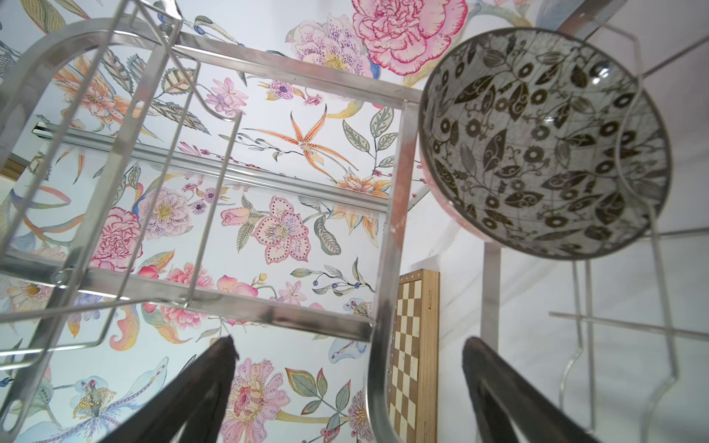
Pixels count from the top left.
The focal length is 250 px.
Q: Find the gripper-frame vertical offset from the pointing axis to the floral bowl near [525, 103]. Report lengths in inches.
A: The up/down offset of the floral bowl near [525, 103] from the tool axis, in the gripper's frame, is 2.9 inches up.
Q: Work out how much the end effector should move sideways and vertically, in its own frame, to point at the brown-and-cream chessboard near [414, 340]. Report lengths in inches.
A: The gripper should go 3.9 inches right and 9.2 inches down.
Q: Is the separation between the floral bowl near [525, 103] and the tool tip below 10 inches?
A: yes
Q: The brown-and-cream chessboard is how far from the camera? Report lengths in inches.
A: I'd say 14.4 inches.
